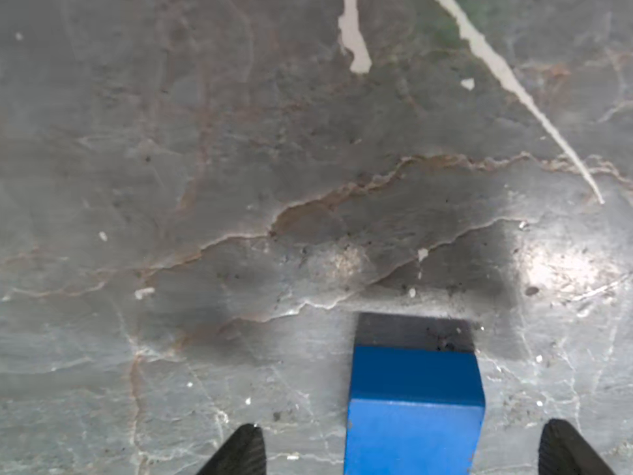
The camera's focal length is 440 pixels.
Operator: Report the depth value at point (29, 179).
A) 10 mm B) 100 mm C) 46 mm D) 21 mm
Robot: B) 100 mm
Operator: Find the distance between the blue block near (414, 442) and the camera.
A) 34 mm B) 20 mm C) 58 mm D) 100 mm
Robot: D) 100 mm
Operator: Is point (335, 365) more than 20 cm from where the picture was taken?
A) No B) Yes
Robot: A) No
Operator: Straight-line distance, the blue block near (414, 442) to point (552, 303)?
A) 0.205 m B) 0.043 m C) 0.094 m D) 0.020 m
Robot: B) 0.043 m
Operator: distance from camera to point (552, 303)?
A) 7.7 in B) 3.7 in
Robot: B) 3.7 in
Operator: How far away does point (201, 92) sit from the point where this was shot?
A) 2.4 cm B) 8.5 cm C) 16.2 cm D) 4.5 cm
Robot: B) 8.5 cm
